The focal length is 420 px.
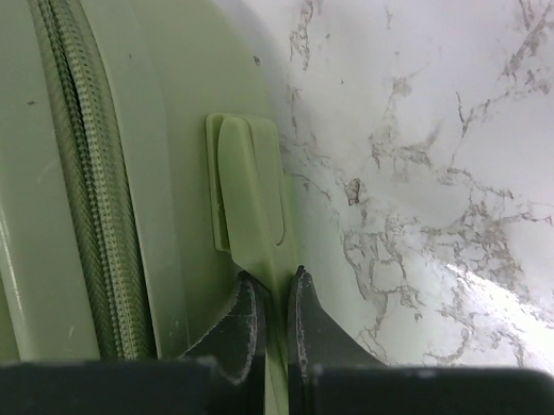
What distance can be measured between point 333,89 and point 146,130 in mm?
105

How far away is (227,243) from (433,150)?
93 mm

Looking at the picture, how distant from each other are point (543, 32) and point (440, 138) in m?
0.048

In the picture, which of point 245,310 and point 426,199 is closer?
point 245,310

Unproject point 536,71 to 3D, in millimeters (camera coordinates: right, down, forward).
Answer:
(90, -47, 144)

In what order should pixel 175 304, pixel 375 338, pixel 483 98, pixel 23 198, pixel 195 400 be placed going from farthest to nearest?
pixel 375 338
pixel 483 98
pixel 175 304
pixel 23 198
pixel 195 400

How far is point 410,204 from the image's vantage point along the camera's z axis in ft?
0.587

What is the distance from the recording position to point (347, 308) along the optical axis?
20.8 cm

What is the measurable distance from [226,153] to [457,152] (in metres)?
0.093

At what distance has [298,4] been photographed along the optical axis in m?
0.192

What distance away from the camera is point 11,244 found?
85mm

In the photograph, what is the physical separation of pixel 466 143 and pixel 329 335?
11.0 centimetres

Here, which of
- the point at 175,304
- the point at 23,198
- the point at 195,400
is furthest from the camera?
the point at 175,304

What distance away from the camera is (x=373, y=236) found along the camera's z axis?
0.192 m

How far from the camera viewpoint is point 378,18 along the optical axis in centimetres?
17.2

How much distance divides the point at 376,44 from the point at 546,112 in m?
0.070

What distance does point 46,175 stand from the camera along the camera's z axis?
3.66 inches

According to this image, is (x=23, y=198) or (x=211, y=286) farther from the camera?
(x=211, y=286)

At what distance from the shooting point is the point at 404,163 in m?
0.177

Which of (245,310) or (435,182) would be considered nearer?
(245,310)

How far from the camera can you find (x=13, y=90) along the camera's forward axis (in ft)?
0.292

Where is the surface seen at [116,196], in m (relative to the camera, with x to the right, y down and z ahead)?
(-0.040, -0.003, 0.104)

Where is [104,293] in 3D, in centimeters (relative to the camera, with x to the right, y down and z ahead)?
(-4.2, 2.1, 10.2)
